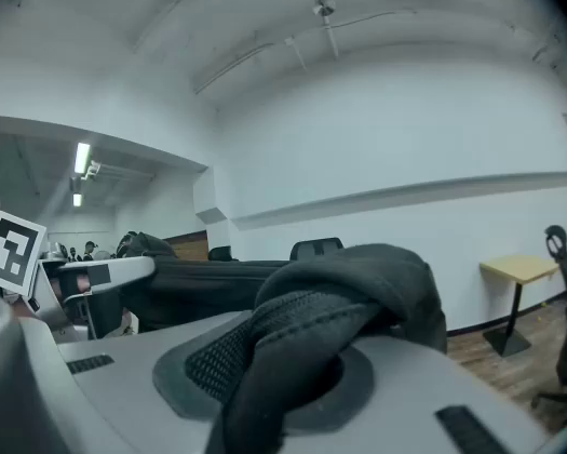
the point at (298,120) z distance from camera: 146 cm
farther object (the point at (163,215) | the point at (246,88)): The point at (163,215)
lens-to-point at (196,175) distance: 182 cm
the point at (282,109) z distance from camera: 153 cm
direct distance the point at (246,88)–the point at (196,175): 128 cm
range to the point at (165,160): 138 cm
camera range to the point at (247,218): 180 cm
